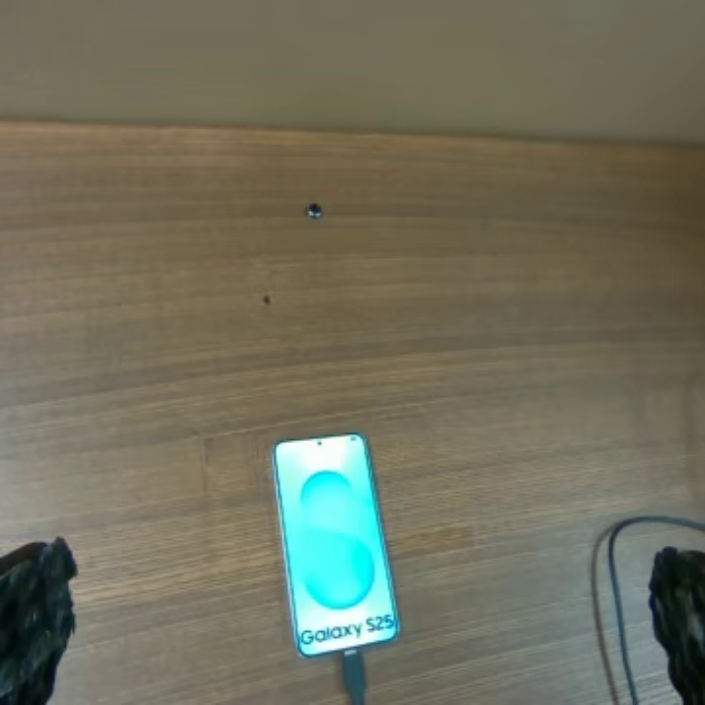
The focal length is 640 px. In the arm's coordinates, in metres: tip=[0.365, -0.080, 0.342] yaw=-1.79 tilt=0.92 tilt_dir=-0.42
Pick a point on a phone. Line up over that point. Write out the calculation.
Phone: pixel (339, 580)
Spot straight below the gripper: (231, 629)
Gap right in the image ≈ 0.069 m
Gap up in the image ≈ 0.033 m
Image right, in the arm's axes = (cos(yaw), sin(yaw)) = (cos(-1.79), sin(-1.79)) = (-0.217, -0.976)
Image up, in the arm's axes = (-sin(yaw), cos(yaw)) = (0.976, -0.217)
Move = gap right * image right + gap up * image up = 0.069 * (-0.217, -0.976) + 0.033 * (0.976, -0.217) = (0.017, -0.075) m
New position = tip + move = (0.365, -0.080) + (0.017, -0.075) = (0.382, -0.155) m
Distance to move = sqrt(0.017^2 + (-0.075)^2) = 0.077 m
Already lined up (within 0.02 m)? 0.077 >= 0.02, so no
